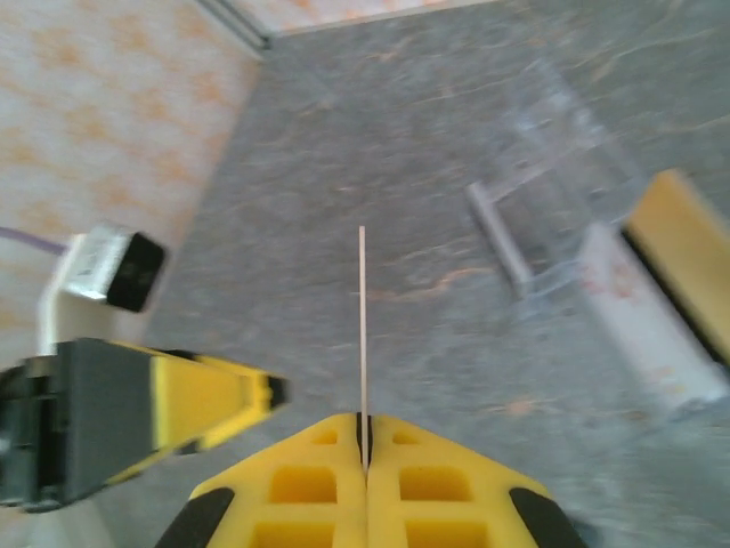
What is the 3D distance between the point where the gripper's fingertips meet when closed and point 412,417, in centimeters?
26.8

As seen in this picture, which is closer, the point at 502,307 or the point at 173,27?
the point at 502,307

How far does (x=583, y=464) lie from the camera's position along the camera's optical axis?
269mm

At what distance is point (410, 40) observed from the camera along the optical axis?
487 millimetres

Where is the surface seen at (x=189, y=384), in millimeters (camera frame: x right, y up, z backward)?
(-70, -44, -173)

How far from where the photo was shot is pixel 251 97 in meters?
0.668

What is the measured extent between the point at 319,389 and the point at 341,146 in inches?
10.45

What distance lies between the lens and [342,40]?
0.567m

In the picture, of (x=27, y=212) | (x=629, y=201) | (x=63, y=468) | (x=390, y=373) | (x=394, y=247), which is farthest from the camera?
(x=27, y=212)

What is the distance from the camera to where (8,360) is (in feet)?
1.955

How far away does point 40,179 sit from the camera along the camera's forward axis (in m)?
0.578

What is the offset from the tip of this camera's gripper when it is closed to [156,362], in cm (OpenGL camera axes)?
(-8.1, 0.0, -7.5)

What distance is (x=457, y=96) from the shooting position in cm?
42.0

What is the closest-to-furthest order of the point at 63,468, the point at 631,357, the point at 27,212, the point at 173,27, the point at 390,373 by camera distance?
the point at 63,468, the point at 631,357, the point at 390,373, the point at 27,212, the point at 173,27

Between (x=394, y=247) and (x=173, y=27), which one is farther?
(x=173, y=27)

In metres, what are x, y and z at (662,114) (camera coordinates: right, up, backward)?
(0.201, 0.107, -0.303)

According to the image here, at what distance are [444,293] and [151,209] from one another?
1.696 feet

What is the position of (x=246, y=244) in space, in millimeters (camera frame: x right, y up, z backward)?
(-153, 32, -556)

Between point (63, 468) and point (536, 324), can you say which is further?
point (536, 324)

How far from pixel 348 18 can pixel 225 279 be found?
14.69 inches

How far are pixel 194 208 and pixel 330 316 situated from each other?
0.354 metres

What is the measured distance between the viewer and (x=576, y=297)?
299 millimetres

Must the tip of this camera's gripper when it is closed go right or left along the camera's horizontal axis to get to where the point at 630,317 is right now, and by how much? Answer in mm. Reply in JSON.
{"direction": "right", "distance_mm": 124}

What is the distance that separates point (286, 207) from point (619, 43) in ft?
1.184

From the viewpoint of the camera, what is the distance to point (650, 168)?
0.974ft

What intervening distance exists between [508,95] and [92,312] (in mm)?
352

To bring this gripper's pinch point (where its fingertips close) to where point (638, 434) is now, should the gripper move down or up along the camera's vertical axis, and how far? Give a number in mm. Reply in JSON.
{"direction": "down", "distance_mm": 60}
